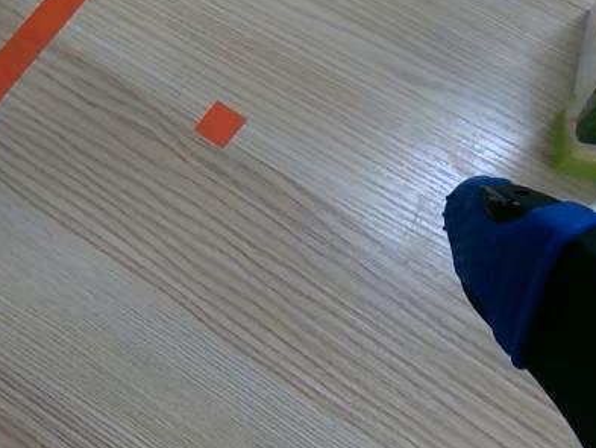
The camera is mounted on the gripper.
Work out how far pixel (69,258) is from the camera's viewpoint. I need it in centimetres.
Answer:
28.6
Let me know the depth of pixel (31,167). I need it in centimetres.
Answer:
29.5
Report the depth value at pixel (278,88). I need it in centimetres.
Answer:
31.1
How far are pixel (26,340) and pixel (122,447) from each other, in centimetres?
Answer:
6.7
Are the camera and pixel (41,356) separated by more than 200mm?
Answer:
yes
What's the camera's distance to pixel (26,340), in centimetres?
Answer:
27.6
